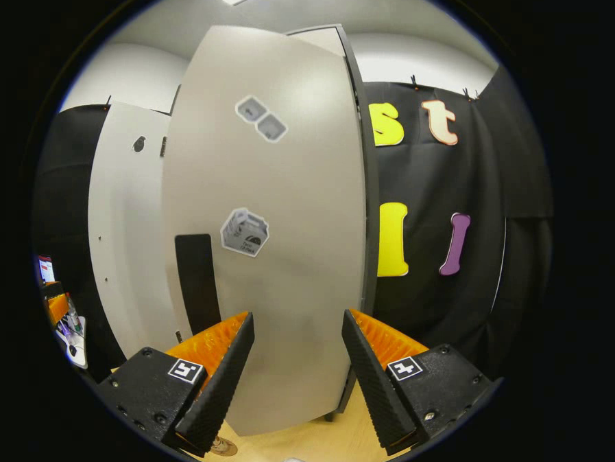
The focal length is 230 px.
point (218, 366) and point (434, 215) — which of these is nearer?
point (218, 366)

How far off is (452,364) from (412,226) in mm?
854

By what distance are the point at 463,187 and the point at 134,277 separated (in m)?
1.21

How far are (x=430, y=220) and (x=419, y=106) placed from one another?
60.8cm

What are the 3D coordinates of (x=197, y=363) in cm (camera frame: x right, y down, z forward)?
(-5.0, 6.9, 7.8)

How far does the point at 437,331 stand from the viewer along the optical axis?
2.731ft

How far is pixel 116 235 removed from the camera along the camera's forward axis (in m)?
0.38

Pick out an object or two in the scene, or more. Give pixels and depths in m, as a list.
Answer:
- cloth (456, 309): 0.809 m

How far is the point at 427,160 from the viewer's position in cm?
82.3

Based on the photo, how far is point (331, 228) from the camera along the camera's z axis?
0.28m

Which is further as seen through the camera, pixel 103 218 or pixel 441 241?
pixel 441 241

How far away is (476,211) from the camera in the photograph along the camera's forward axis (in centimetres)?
78.2

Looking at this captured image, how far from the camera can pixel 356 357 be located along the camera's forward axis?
0.355ft

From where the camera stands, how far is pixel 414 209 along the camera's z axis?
836 millimetres

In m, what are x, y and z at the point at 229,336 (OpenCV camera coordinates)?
(-0.044, 0.068, 0.110)

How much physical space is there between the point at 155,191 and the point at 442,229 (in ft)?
3.33

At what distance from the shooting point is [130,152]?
1.335ft
